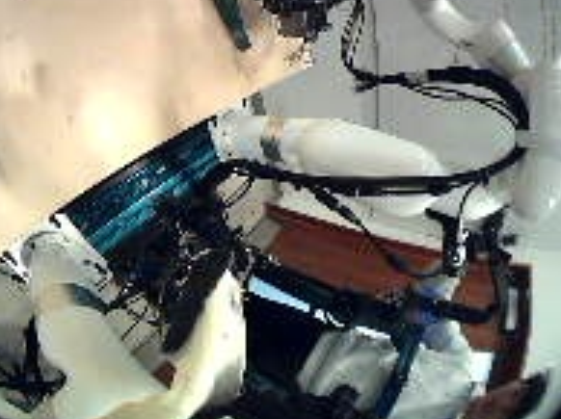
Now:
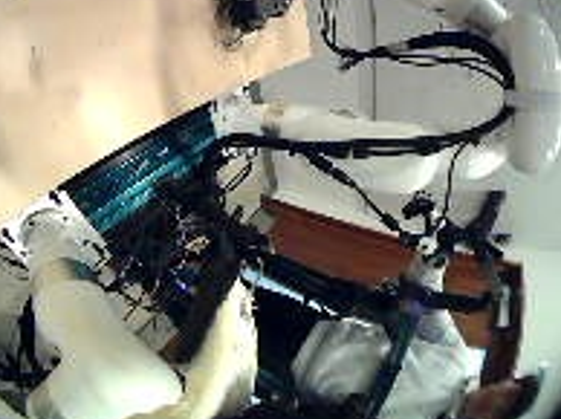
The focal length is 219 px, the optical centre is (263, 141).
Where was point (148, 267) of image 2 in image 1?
[150, 284]
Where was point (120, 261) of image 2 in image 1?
[121, 278]
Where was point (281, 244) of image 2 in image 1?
[286, 254]
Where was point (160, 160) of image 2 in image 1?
[160, 177]
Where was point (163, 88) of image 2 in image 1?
[162, 110]
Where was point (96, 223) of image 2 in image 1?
[97, 244]
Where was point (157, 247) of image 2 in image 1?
[159, 264]
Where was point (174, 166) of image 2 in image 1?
[174, 182]
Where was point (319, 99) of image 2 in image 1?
[321, 111]
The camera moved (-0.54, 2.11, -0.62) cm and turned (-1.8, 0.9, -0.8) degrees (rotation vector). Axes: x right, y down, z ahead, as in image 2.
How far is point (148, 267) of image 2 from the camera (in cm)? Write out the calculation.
Same point in image 1: (150, 284)
Lens distortion: too large to triangulate
Estimated depth ~ 41.5 cm
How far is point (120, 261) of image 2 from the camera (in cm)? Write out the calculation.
Same point in image 1: (121, 278)
Lens distortion: too large to triangulate
Estimated depth ~ 38.6 cm
